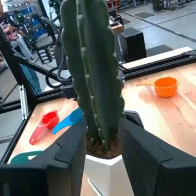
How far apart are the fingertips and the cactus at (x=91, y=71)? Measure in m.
0.113 m
